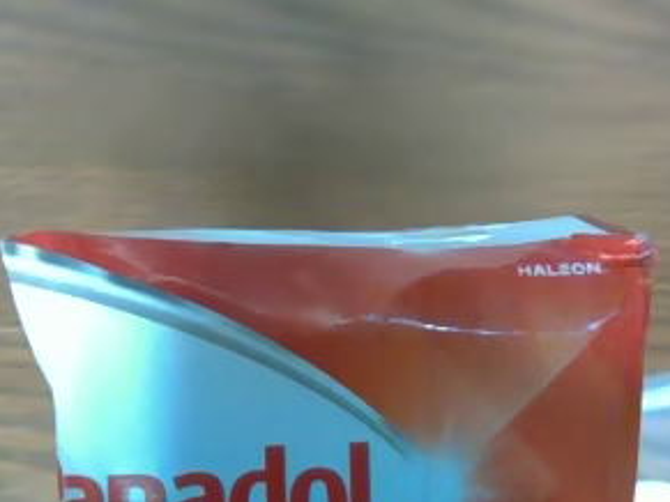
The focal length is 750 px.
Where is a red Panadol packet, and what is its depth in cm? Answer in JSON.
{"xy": [346, 397], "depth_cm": 7.4}
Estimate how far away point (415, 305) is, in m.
0.075
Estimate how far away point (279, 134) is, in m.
0.332
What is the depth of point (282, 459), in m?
0.073
